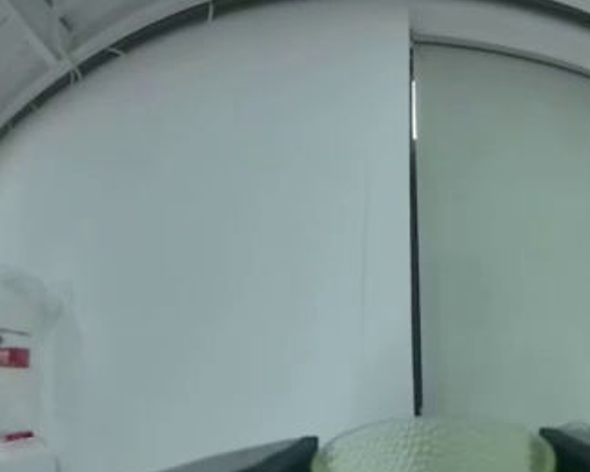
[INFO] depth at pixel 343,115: 81 centimeters
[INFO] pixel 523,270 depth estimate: 57 centimeters
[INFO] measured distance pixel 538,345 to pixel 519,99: 103 centimeters
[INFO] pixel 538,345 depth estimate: 47 centimeters
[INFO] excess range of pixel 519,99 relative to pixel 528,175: 18 centimeters
